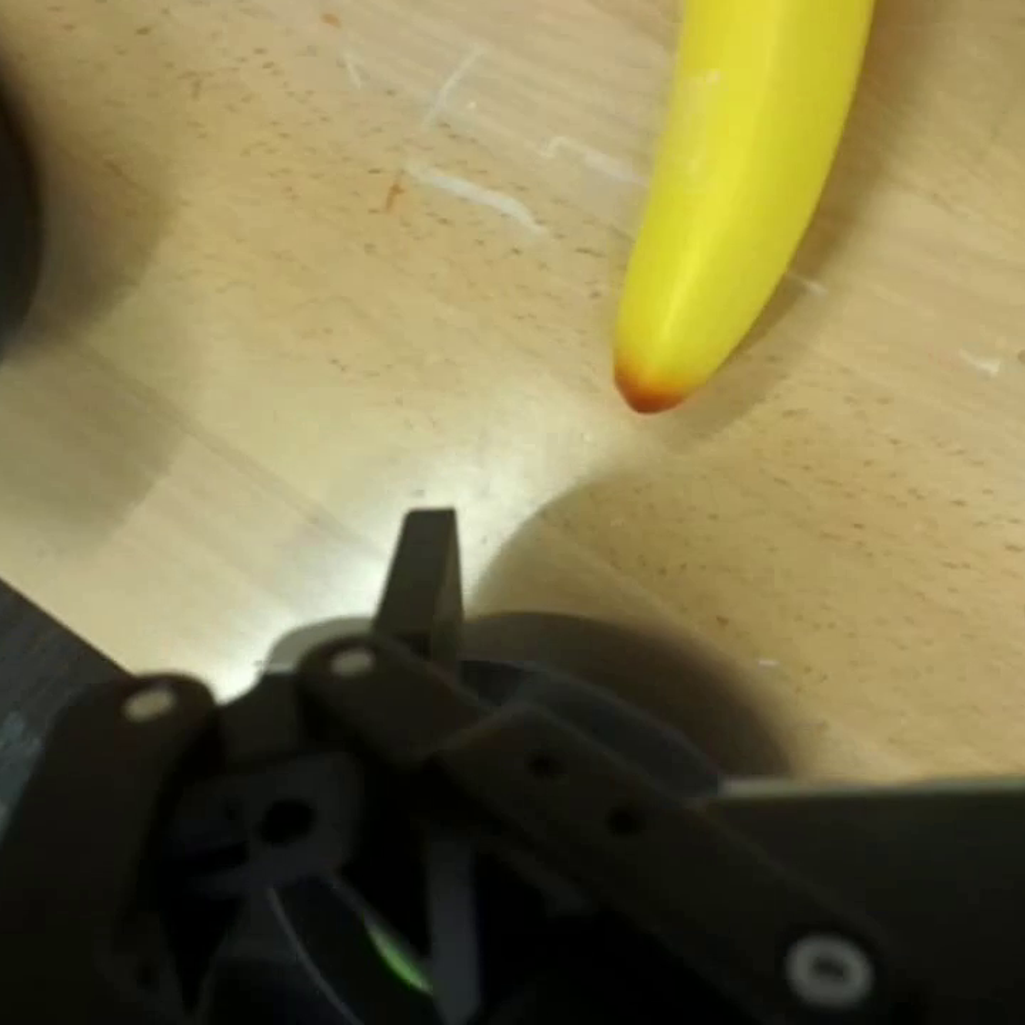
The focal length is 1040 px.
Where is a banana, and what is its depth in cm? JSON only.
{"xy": [772, 51], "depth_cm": 21.2}
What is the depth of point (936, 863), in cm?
8.6
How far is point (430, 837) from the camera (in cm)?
9.8
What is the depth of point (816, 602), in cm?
28.7
